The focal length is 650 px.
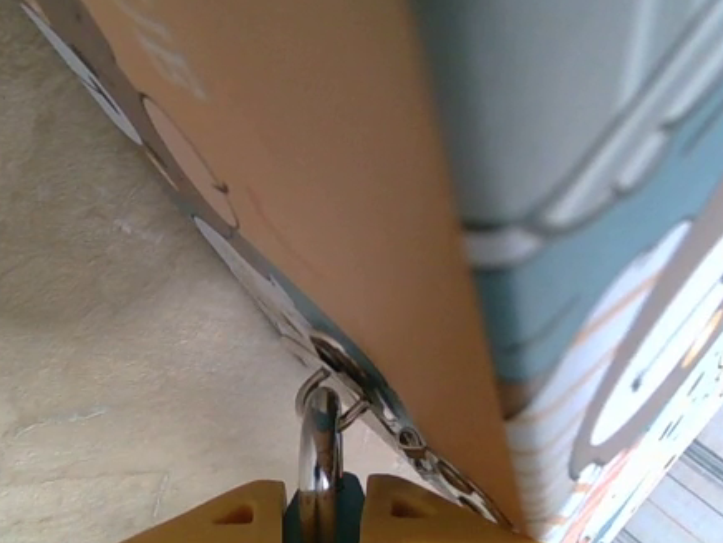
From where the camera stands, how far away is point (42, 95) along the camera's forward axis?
0.084 m

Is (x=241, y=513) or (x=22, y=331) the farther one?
(x=22, y=331)

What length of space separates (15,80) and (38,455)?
0.074 meters

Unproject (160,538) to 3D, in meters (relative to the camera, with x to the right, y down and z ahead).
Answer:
(-0.023, 0.031, 0.073)

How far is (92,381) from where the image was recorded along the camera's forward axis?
119 mm

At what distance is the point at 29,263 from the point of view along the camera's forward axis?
0.316 ft

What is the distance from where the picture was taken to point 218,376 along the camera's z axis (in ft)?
0.475

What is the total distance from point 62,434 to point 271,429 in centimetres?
6.3

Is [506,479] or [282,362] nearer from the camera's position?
[506,479]

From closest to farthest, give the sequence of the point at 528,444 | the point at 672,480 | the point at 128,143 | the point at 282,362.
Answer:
the point at 528,444 → the point at 128,143 → the point at 282,362 → the point at 672,480

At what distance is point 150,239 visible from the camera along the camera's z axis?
4.35 inches

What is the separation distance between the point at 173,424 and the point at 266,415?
3.1 cm

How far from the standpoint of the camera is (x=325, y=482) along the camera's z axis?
3.08 inches

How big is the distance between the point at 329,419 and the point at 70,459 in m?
0.074

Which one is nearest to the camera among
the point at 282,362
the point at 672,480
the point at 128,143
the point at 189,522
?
the point at 189,522

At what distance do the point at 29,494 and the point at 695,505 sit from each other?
0.690m

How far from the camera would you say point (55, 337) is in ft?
0.353

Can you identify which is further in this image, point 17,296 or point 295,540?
point 17,296

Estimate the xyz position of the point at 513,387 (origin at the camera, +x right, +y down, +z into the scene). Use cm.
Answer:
(1.1, 0.9, 4.9)

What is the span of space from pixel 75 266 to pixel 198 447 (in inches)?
2.68

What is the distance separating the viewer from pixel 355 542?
0.253 ft

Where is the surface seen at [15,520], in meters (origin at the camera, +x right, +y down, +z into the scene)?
(-0.070, 0.051, 0.125)

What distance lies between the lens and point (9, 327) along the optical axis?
0.329 feet
